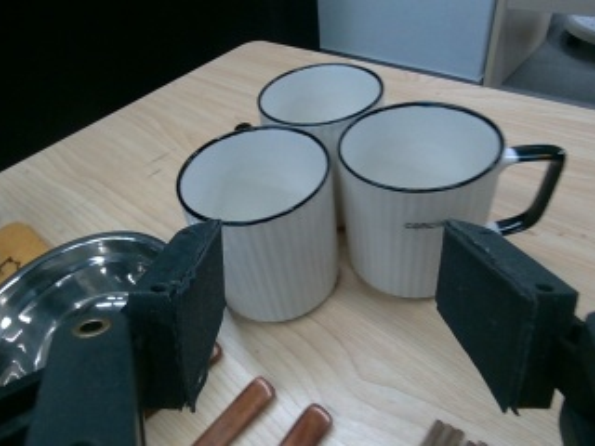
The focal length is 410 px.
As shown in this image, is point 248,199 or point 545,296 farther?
point 248,199

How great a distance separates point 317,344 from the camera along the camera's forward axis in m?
0.247

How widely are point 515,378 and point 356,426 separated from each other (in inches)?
6.23

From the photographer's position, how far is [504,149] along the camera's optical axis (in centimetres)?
20.5

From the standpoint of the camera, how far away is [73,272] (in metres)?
0.277

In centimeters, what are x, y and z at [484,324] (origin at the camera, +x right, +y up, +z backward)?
(3.8, -2.1, -8.2)

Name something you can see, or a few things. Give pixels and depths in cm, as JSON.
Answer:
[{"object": "handled mug", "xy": [417, 203], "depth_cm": 19.7}]

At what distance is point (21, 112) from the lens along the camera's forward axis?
1.158 metres

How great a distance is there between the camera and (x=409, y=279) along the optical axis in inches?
9.49

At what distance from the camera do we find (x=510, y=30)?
55.43 inches

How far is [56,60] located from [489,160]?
51.93 inches

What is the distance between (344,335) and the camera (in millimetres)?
249

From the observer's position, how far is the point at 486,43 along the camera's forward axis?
138.6 cm

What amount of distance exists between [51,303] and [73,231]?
10.7 cm

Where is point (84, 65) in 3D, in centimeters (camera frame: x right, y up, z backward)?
(-65.2, 48.2, -123.0)

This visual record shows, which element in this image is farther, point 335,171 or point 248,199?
point 248,199

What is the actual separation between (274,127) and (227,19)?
1.452 metres

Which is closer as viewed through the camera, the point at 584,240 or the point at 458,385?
the point at 458,385
